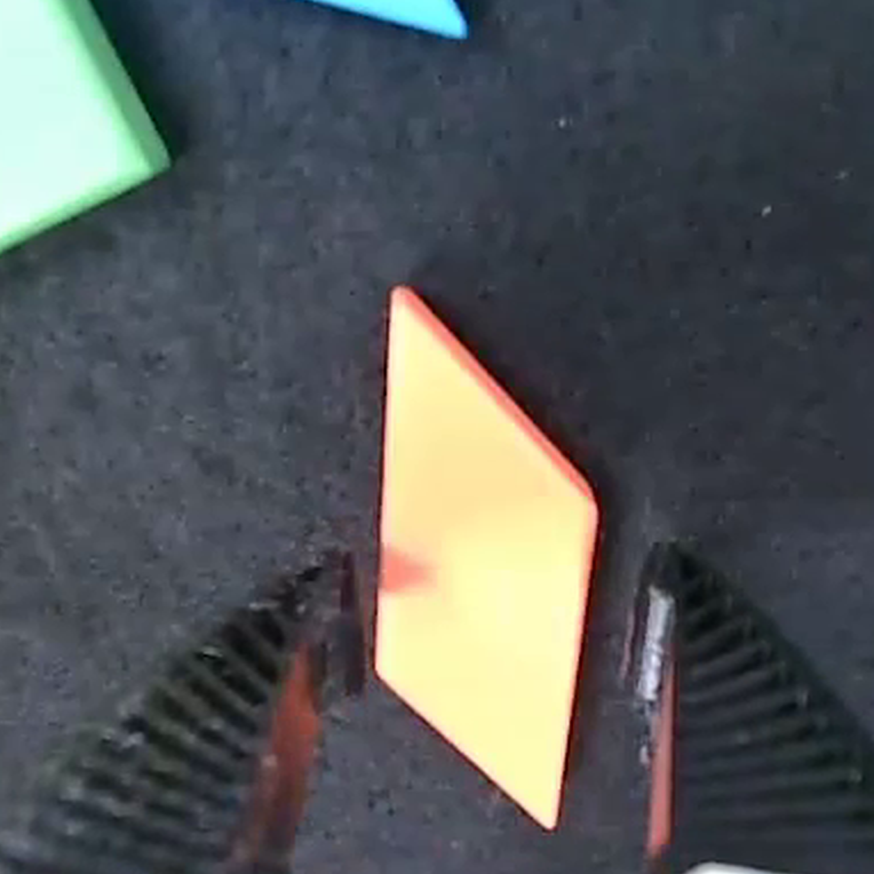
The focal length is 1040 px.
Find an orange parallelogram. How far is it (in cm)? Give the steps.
Pixel: (479, 483)
Endpoints: (380, 553), (593, 563)
Span in the image = sqrt((593 - 380)^2 + (563 - 553)^2) = 213 px
Real span: about 2.6 cm
Depth = focal length * real span / span in the image = 1040 * 2.6 / 213 = 12.7 cm
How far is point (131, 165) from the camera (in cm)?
10.9
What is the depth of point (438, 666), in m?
0.136
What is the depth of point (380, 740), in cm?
14.5
